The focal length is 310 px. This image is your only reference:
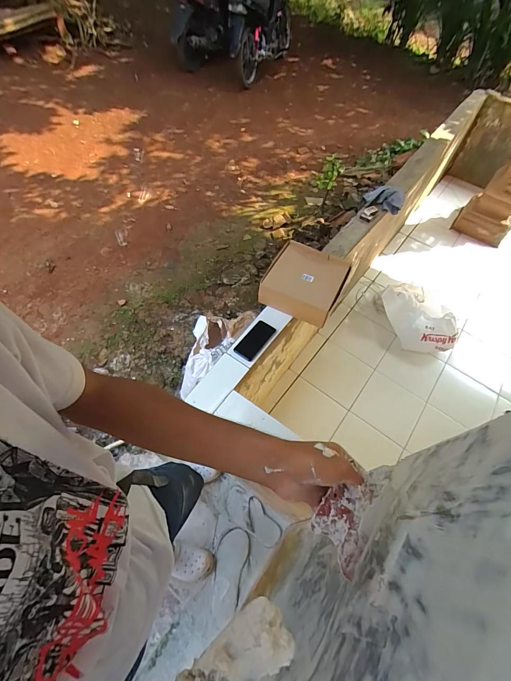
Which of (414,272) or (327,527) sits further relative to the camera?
(414,272)

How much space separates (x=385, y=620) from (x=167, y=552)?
314mm

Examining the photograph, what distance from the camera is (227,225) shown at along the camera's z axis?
8.496 ft

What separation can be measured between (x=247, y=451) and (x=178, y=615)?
3.926 ft

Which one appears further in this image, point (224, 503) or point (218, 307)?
point (218, 307)

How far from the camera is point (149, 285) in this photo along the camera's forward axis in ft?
7.21

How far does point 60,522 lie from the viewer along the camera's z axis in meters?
0.32

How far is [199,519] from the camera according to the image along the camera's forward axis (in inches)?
51.51

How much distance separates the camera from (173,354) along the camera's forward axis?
5.897 feet

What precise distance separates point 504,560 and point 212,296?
190.4cm

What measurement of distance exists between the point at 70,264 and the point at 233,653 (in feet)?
8.40

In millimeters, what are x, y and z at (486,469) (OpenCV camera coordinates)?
(252, 141, 343)

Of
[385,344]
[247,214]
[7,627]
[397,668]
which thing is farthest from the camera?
[247,214]

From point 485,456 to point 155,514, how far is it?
0.48 metres

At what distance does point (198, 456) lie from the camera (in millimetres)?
375

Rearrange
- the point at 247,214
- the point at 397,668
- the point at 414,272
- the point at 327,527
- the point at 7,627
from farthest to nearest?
the point at 247,214 > the point at 414,272 > the point at 327,527 > the point at 397,668 > the point at 7,627

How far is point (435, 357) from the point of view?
1758 millimetres

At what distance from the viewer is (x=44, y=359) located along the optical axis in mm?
307

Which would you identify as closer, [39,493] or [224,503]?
[39,493]

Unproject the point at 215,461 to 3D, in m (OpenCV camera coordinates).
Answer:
(-0.047, 0.141, 0.367)

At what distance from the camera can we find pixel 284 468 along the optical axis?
13.38 inches

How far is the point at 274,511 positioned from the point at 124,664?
3.243 ft

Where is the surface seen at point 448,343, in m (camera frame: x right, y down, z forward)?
(1.047, 0.019, 1.704)
